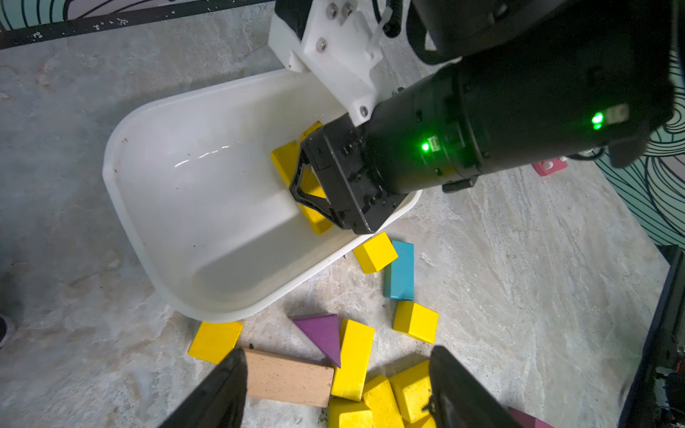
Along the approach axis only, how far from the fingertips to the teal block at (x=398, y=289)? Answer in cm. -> around 13.4 centimetres
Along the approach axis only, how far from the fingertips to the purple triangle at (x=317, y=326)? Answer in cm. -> around 8.3 centimetres
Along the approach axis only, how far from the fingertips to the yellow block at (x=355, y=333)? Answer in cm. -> around 9.6 centimetres
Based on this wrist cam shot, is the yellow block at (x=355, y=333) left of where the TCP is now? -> no
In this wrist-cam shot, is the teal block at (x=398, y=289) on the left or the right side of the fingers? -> right
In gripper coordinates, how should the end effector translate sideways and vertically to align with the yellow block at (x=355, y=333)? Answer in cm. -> right: 1.6 centimetres; down: 10.7 centimetres
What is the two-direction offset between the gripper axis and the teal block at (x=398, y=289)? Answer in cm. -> right: 6.4 centimetres; down: 9.0 centimetres
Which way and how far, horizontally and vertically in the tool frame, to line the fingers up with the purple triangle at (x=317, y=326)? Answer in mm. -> left: 18 millimetres; down: 83 millimetres
